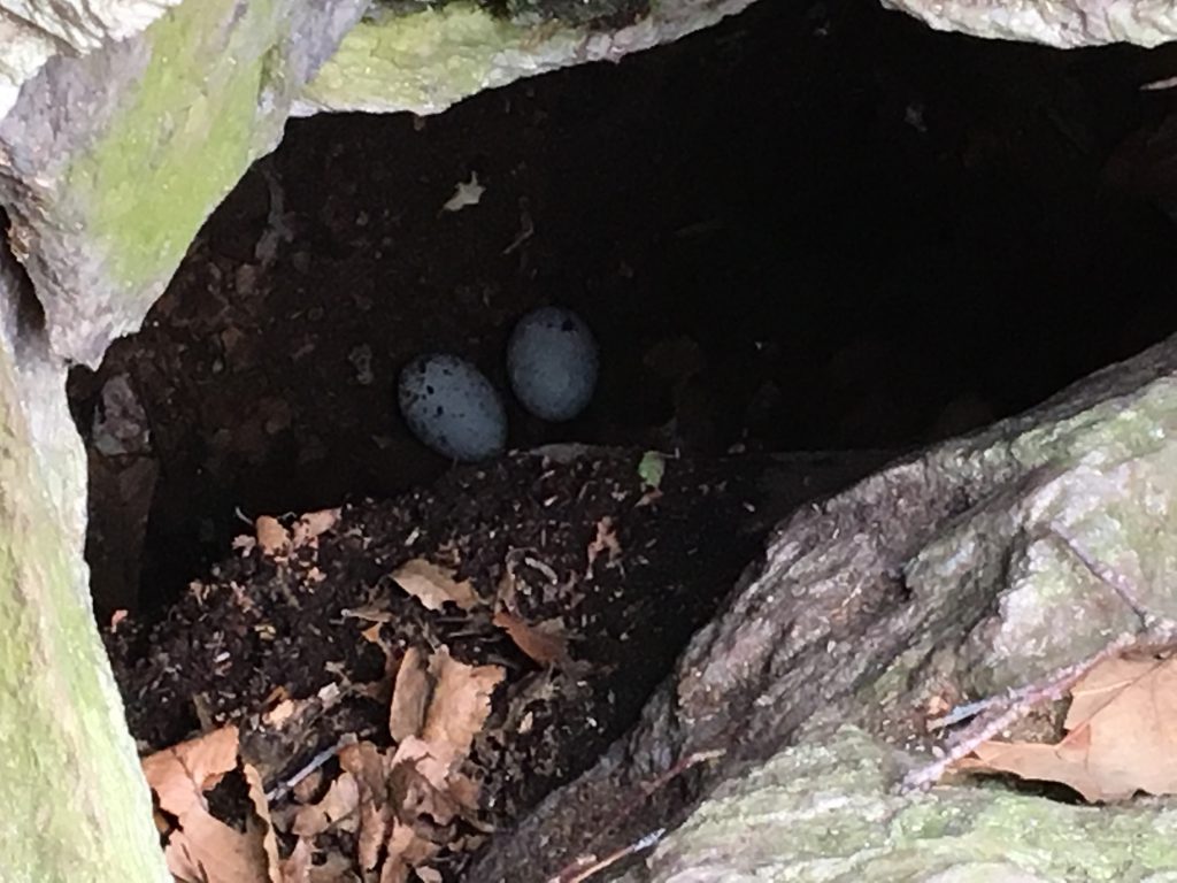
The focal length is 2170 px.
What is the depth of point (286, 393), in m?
1.263
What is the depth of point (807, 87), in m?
1.321
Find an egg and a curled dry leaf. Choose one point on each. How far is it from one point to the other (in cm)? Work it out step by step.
Egg: pixel (552, 362), depth ≈ 126.3 cm
Curled dry leaf: pixel (458, 700), depth ≈ 98.5 cm
Offset in the image plane ≈ 16.8 cm
Depth offset = 126.3 - 98.5 = 27.8 cm
Total distance = √(offset in the image plane² + depth offset²) = √(16.8² + 27.8²) = 32.5 cm
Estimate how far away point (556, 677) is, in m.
0.985
